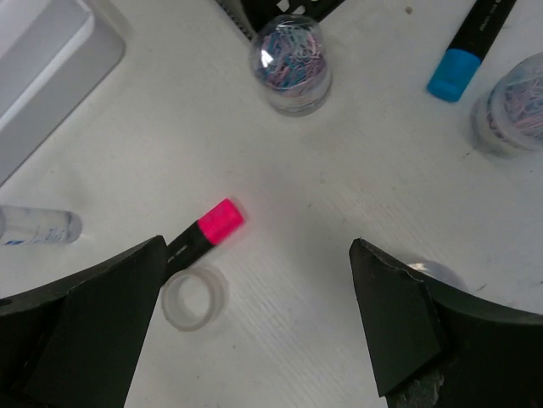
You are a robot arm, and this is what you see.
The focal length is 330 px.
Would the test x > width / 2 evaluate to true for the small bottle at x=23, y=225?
No
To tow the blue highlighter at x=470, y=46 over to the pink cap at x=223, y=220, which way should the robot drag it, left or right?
Left
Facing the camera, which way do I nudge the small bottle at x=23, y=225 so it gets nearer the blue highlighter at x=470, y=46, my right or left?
Left
